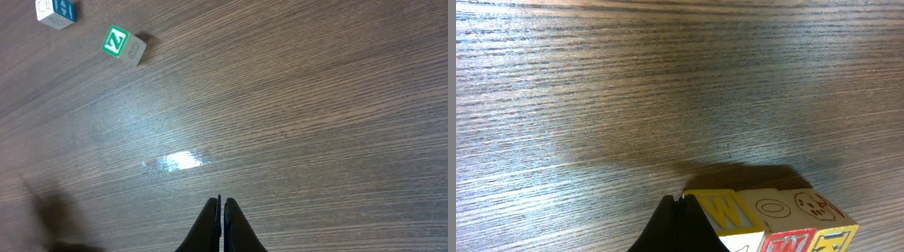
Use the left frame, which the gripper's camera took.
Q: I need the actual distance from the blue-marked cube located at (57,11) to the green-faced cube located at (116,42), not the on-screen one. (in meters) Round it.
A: 0.12 metres
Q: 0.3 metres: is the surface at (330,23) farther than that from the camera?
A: nope
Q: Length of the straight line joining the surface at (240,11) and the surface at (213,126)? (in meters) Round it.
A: 0.12 metres
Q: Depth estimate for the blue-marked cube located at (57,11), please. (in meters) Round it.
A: 0.29 metres
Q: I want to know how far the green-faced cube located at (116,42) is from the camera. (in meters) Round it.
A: 0.25 metres
